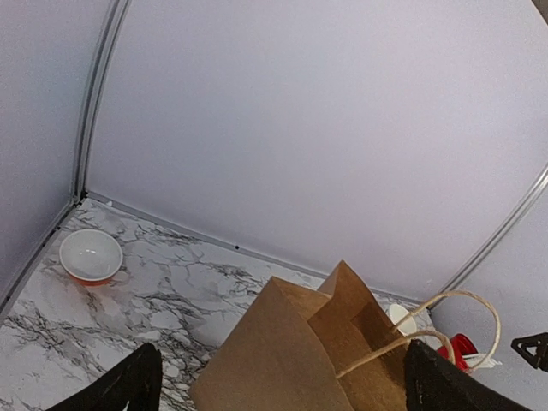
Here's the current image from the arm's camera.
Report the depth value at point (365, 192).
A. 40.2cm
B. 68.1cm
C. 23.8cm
B
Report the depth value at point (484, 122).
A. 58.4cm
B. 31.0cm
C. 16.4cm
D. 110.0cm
A
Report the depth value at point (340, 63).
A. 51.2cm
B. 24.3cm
A
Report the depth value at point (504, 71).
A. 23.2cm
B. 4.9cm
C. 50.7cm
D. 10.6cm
C
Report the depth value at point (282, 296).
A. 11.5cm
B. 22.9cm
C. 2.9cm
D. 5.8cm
B
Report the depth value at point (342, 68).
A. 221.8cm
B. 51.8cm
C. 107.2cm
B
